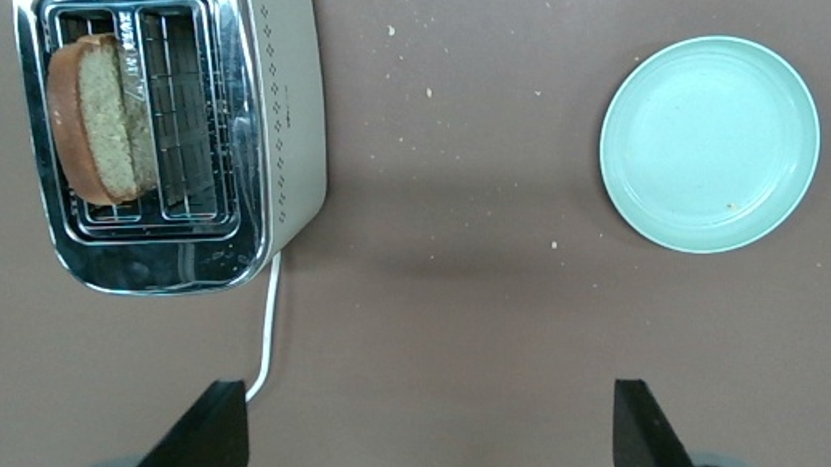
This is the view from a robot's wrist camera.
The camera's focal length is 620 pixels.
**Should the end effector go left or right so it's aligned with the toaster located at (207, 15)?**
Left, judging by the image.

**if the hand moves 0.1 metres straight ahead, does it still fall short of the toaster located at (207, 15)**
Yep

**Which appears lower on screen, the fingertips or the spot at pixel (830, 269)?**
In the image, the fingertips appear lower than the spot at pixel (830, 269).

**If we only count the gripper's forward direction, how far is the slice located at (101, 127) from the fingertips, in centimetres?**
About 21.3 centimetres, forward only.

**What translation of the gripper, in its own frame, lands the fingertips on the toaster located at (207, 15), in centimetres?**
Go 15.7 centimetres left, 13.2 centimetres up and 23.8 centimetres forward.

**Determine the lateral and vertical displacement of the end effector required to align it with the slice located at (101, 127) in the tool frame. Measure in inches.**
To line the gripper up with the slice located at (101, 127) in its own frame, it should move 8.4 inches left and 2.4 inches up.

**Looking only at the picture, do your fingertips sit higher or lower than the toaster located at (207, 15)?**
The fingertips are lower in the picture.

